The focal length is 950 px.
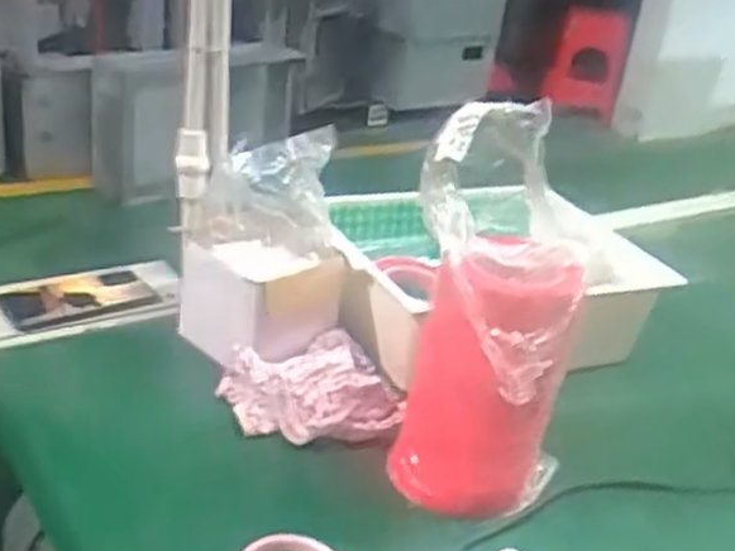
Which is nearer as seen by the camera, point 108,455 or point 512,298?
point 512,298

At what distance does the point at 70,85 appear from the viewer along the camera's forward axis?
2681mm

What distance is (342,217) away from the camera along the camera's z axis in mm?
1170

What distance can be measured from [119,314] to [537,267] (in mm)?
501

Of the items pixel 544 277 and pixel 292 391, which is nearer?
pixel 544 277

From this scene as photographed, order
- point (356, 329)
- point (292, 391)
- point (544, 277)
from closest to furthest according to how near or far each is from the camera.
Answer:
point (544, 277) < point (292, 391) < point (356, 329)

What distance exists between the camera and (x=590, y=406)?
100.6 centimetres

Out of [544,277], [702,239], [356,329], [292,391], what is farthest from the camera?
[702,239]

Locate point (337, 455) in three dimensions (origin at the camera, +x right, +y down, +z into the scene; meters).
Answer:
(-0.029, 0.169, 0.892)

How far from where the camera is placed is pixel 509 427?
0.831 metres

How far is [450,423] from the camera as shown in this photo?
0.854 m

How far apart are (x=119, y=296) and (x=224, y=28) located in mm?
323

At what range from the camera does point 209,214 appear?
101.1cm

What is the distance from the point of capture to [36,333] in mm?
995

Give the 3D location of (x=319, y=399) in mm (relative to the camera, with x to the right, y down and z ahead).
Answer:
(-46, 118, 898)

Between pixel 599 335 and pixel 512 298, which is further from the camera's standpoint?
pixel 599 335

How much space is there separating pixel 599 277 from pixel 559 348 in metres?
0.317

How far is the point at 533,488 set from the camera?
0.888 m

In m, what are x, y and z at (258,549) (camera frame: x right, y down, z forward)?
(-0.086, 0.215, 0.750)

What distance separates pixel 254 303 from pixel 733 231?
0.844m

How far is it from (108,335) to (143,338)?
0.038 meters

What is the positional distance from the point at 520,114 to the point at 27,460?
60.8 centimetres

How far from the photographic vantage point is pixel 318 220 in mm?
1063
